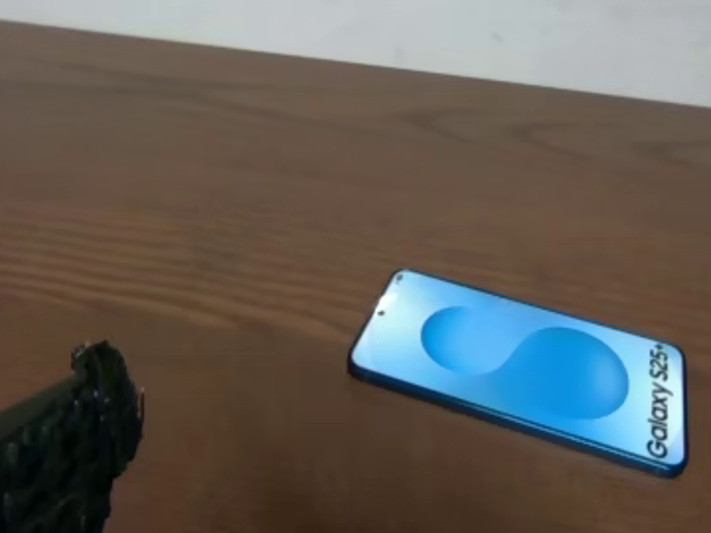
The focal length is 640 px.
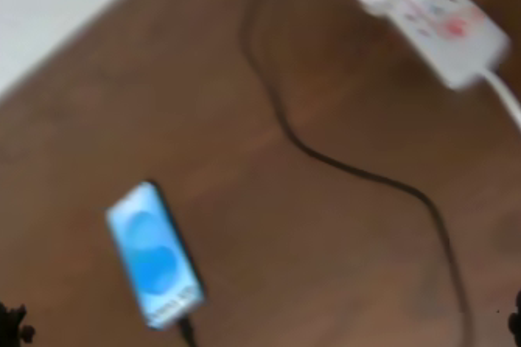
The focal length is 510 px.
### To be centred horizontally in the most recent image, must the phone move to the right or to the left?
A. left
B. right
B. right

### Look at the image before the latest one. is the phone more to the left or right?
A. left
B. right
B. right

